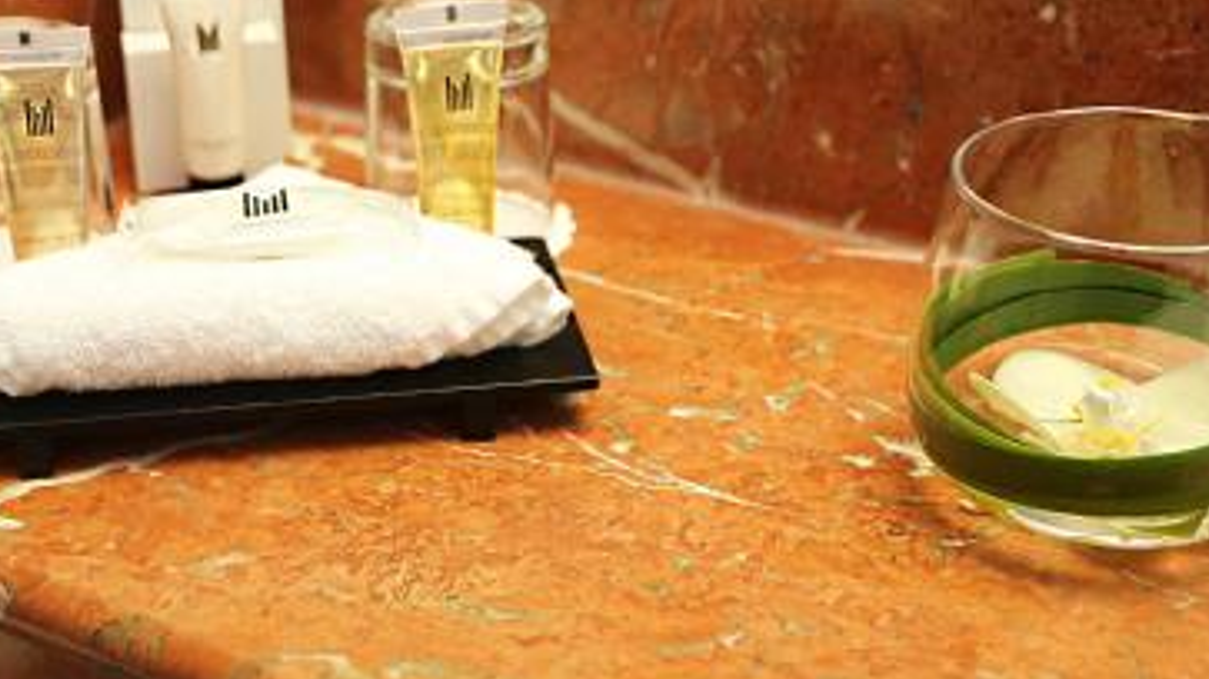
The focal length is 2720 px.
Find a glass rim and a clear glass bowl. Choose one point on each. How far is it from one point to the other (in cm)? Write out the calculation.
Glass rim: pixel (1140, 247), depth ≈ 78.9 cm
Clear glass bowl: pixel (1120, 324), depth ≈ 82.1 cm
Difference in the image plane ≈ 2.4 cm
Depth difference = 82.1 − 78.9 = 3.2 cm
Straight-line distance = √(difference in the image plane² + depth difference²) = √(2.4² + 3.2²) = 4.0 cm
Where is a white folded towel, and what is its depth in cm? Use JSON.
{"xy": [238, 311], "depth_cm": 82.9}
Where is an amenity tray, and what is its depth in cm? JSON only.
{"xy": [251, 401], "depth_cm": 83.3}
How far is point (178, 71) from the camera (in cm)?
96.4
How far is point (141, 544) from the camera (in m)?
0.804
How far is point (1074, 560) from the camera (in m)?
0.795
